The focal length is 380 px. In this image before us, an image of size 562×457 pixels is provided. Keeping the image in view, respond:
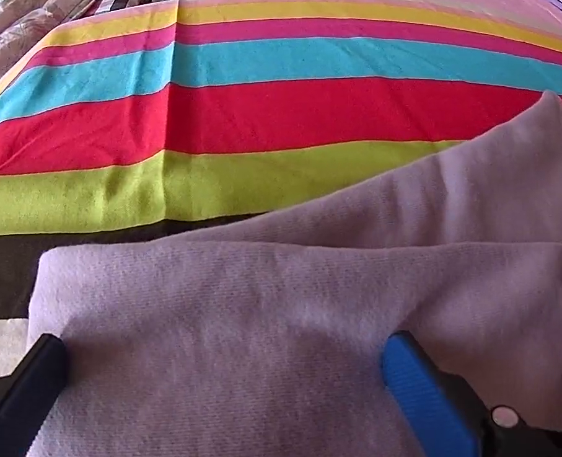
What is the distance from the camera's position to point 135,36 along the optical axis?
276mm

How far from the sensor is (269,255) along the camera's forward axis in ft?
0.39

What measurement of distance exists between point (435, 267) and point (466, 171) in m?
0.07

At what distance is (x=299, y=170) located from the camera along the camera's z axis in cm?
18.3

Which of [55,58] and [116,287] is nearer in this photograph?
[116,287]

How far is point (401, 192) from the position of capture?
15.5 centimetres

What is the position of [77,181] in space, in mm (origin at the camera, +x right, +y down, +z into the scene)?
(-101, -24, 172)

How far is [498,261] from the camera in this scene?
128 millimetres

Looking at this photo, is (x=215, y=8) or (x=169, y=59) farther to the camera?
(x=215, y=8)

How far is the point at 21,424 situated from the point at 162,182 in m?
0.12

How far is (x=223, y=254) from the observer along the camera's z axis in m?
0.12

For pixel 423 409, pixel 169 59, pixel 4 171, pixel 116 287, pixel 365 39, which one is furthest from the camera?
pixel 365 39

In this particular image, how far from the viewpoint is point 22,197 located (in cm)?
16.3

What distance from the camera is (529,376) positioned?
10.6 centimetres

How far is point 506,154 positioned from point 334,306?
0.14 meters

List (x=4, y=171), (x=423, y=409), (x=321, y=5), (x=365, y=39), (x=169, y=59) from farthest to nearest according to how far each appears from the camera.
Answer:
(x=321, y=5)
(x=365, y=39)
(x=169, y=59)
(x=4, y=171)
(x=423, y=409)

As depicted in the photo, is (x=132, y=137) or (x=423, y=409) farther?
(x=132, y=137)

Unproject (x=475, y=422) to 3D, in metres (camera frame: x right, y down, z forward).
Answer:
(0.045, 0.043, 0.070)

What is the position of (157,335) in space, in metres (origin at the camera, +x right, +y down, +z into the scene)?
(-0.035, 0.031, 0.104)

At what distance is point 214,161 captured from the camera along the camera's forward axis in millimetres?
182

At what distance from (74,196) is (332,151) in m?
0.13

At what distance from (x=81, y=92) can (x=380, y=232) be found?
213 mm

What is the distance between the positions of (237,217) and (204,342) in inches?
2.77
